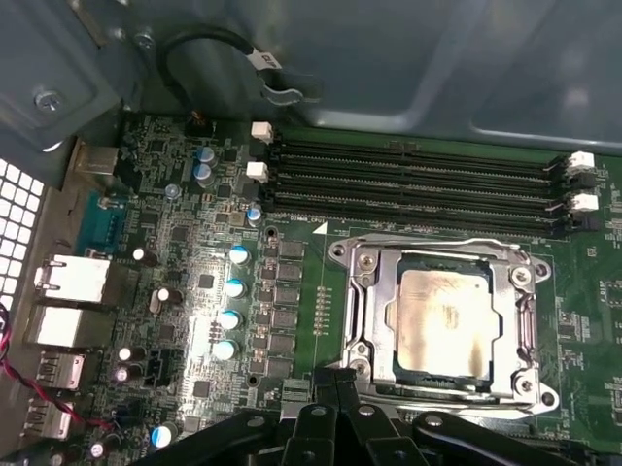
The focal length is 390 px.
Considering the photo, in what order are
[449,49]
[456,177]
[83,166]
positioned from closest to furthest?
1. [449,49]
2. [83,166]
3. [456,177]

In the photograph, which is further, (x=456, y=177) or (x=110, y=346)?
(x=456, y=177)

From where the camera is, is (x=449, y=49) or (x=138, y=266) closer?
(x=449, y=49)

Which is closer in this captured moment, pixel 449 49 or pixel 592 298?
pixel 449 49

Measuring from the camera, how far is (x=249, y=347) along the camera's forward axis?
0.550 feet

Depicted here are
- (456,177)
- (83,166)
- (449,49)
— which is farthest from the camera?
(456,177)

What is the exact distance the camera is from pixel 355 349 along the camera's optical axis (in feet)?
0.541

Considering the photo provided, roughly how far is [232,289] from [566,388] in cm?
15.0

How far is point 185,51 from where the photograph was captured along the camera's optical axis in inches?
5.93

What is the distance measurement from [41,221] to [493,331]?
0.187 m

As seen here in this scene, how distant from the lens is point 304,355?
0.167 metres

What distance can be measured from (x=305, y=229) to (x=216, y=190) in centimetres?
4.7

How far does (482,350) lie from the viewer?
6.34 inches

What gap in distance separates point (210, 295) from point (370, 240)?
0.077 meters

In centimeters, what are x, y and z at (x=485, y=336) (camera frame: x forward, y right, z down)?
(16.3, 7.5, 4.2)

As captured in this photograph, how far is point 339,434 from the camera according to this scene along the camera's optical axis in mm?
116

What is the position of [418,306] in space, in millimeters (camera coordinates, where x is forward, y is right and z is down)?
(166, 47, 30)

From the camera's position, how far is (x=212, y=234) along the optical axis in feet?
0.592

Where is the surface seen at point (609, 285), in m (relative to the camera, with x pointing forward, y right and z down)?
(0.176, 0.139, 0.022)

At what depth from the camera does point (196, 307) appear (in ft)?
0.564

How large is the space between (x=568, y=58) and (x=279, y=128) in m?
0.122

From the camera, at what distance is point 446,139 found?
0.638 ft

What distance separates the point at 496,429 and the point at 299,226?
0.397 ft
